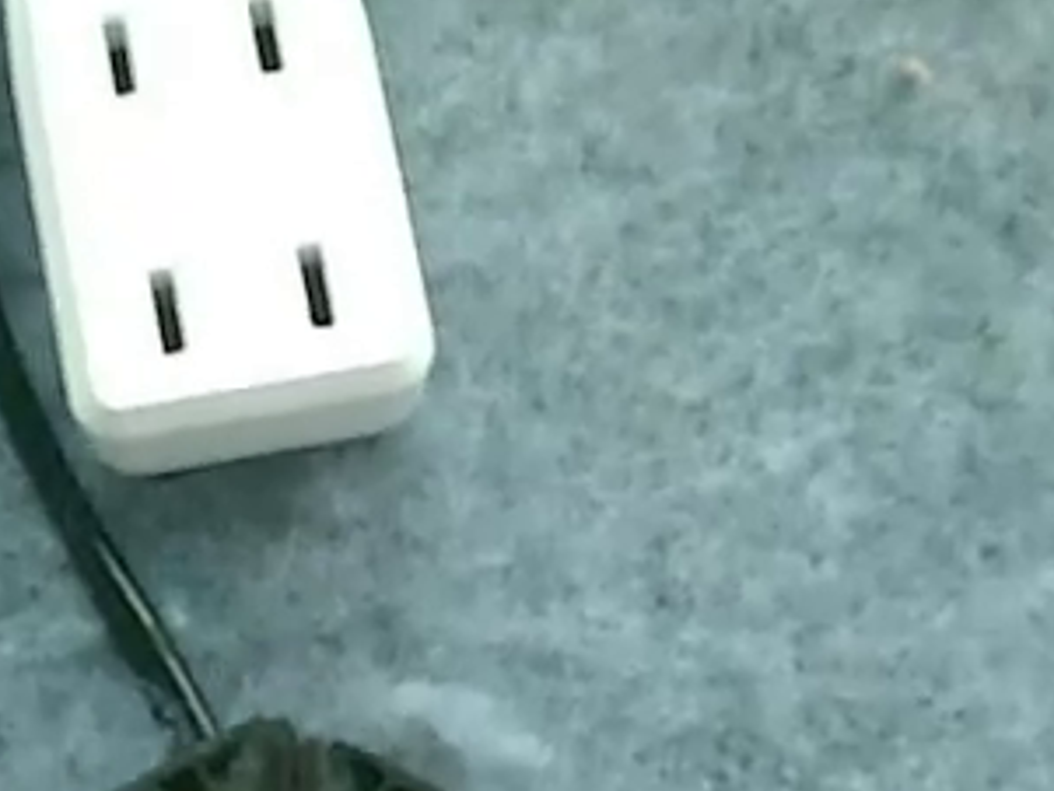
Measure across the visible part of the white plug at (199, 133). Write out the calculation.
Real span ≈ 2.9 cm
Opposite edges: (31, 164), (382, 101)
Span in the image = √((382 - 31)² + (164 - 101)²) = 357 px
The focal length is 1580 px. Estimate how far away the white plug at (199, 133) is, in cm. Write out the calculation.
Distance from the camera = focal length × real span / span in the image = 1580 × 2.9 / 357 = 12.8 cm
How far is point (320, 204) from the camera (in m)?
0.127
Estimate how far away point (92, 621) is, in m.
0.140
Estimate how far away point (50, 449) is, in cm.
14.0
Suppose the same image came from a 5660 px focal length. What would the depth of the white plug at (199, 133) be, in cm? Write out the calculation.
Distance from the camera = focal length × real span / span in the image = 5660 × 2.9 / 357 = 46.0 cm
